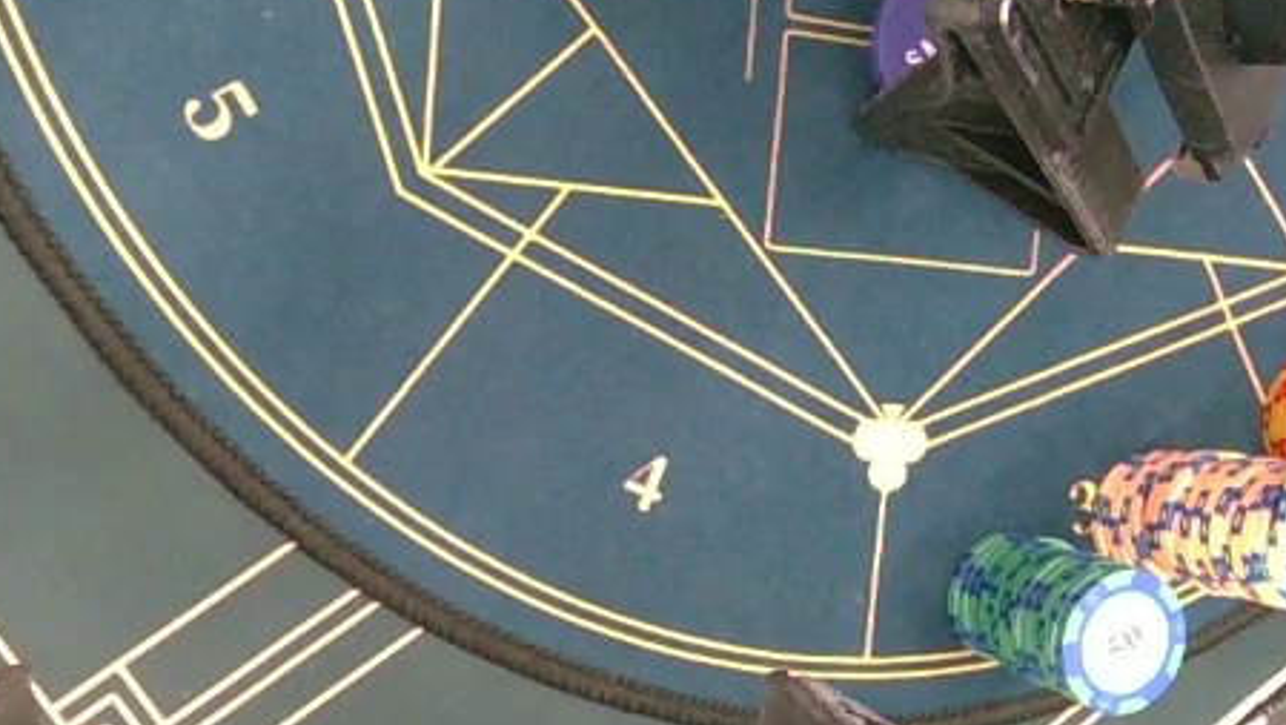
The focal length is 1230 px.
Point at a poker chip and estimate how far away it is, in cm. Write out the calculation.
Location: (1072, 614)
Opposite edges: (1041, 685), (1093, 555)
Span in pixels = √((1093 - 1041)² + (685 - 555)²) = 140 px
Real span ≈ 3.8 cm
Depth = focal length × real span / span in pixels = 1230 × 3.8 / 140 = 33.4 cm
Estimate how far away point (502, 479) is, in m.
0.333
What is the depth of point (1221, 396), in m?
0.388
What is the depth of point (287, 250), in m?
0.311
